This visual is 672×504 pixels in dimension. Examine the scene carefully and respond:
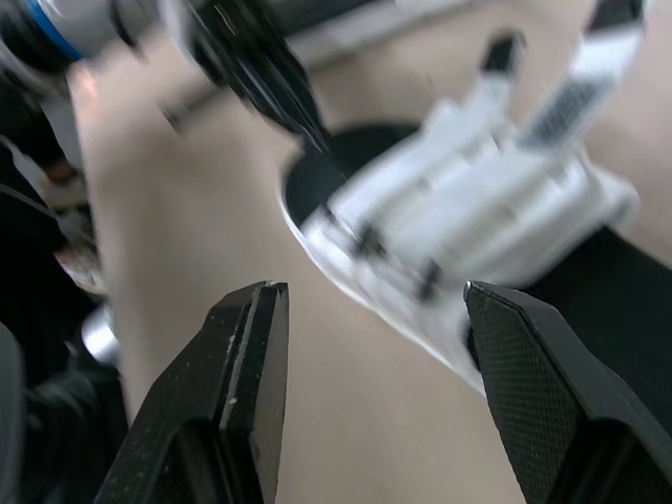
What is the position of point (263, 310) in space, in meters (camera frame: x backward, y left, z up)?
(-0.076, 0.014, -0.010)

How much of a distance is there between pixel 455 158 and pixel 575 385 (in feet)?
0.391

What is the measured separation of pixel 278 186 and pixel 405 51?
0.144m

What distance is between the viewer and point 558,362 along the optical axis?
0.064 meters

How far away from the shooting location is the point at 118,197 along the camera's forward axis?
0.317m

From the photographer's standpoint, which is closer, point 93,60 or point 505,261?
point 505,261

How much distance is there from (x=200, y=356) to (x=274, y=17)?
197 mm

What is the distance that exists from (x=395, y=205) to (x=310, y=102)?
0.233 ft

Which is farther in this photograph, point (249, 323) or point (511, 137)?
point (511, 137)

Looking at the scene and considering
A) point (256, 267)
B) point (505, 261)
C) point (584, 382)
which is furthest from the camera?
point (256, 267)

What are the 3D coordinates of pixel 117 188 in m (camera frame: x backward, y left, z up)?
(-0.323, 0.174, 0.054)

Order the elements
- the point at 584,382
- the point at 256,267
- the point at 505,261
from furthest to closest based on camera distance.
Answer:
the point at 256,267, the point at 505,261, the point at 584,382

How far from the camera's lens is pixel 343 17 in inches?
11.42

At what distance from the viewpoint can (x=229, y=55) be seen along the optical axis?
0.200 meters

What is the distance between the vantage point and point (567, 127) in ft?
0.475

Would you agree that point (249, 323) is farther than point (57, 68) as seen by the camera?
No

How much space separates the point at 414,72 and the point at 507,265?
0.204 m

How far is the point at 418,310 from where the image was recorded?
142mm

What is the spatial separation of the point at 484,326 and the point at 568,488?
0.038 m

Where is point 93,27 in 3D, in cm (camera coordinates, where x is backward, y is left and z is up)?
(-26.9, 16.2, 15.2)

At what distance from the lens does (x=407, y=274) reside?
0.140m

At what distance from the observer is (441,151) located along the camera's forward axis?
16.8 cm

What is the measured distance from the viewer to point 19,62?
0.281 metres
